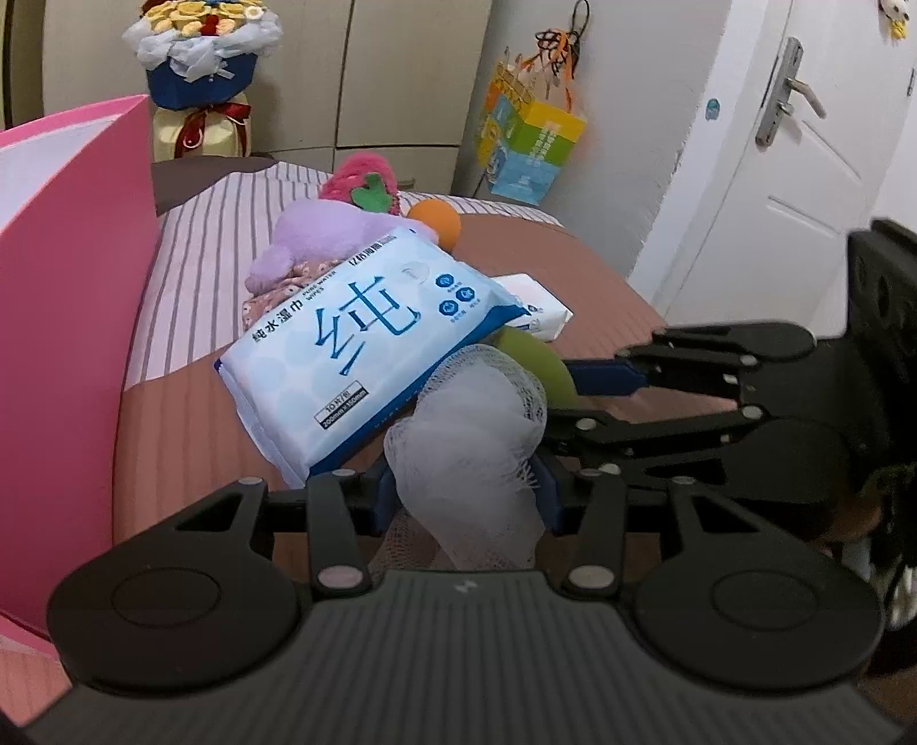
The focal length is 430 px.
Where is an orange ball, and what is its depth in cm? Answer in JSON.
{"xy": [434, 213], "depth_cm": 27.9}
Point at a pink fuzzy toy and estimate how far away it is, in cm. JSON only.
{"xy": [348, 177], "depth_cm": 26.9}
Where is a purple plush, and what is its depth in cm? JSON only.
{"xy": [316, 231], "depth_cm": 22.5}
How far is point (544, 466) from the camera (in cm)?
12.3
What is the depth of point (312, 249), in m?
0.219
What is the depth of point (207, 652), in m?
0.038
